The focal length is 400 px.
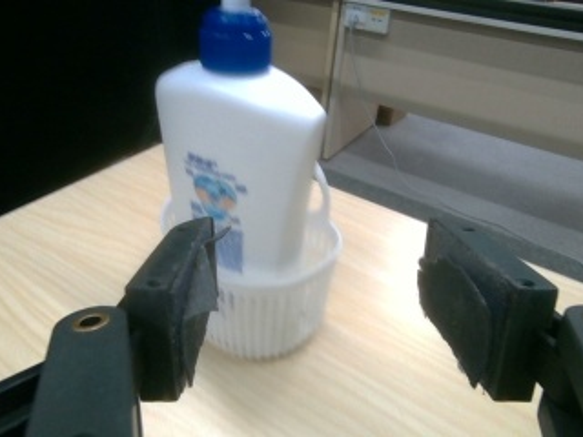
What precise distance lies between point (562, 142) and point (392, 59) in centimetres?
65.7

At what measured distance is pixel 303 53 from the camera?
1.683 meters

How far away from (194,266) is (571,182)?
7.420ft

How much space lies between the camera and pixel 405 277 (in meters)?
0.387

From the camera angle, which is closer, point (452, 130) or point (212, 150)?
point (212, 150)

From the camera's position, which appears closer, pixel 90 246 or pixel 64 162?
pixel 90 246

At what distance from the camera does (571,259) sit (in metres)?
1.459

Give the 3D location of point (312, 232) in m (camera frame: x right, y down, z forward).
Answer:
(0.016, 0.010, 0.302)

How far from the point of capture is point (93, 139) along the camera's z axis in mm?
1230

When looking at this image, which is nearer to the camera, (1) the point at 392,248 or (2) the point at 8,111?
(1) the point at 392,248

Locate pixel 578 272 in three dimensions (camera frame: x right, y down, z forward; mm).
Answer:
(1012, 190, 1408)

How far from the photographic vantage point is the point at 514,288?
6.9 centimetres

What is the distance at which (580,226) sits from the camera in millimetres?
1625

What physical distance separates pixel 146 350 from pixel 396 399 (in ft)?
0.866

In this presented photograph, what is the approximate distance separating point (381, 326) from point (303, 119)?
0.212 m

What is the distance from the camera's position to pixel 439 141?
84.98 inches

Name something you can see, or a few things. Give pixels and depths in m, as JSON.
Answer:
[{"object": "blue cap", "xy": [235, 37], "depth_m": 0.187}, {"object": "bottle", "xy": [239, 164], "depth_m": 0.210}]

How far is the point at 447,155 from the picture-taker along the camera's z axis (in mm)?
2040
